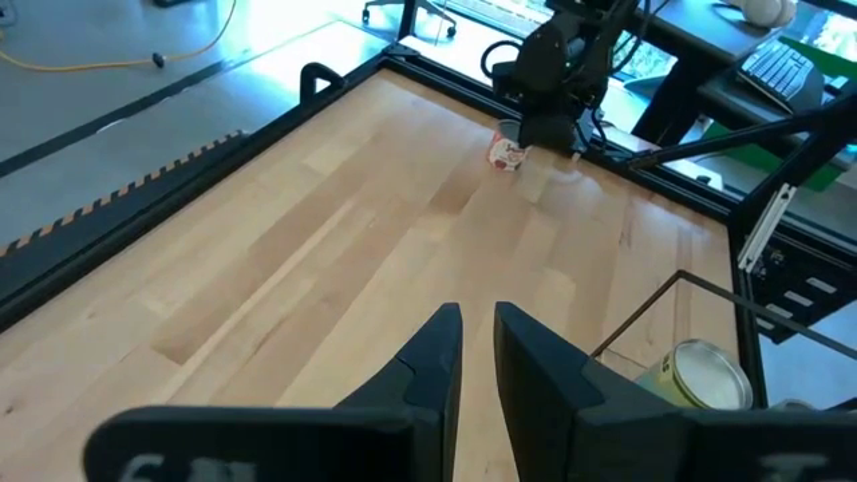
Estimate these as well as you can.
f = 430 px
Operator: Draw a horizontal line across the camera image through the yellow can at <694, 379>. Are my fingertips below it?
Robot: No.
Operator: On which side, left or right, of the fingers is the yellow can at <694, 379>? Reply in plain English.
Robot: Horizontally, the yellow can at <694, 379> is offset from the gripper to the right.
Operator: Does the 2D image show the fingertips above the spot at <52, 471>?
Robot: Yes.
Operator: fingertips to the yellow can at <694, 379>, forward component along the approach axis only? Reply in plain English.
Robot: The gripper's remaining advance to be level with the yellow can at <694, 379> is 0.201 meters.
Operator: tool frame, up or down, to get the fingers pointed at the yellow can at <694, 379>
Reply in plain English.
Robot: To aim directly at the yellow can at <694, 379>, the end effector must shift, in its own frame, down.
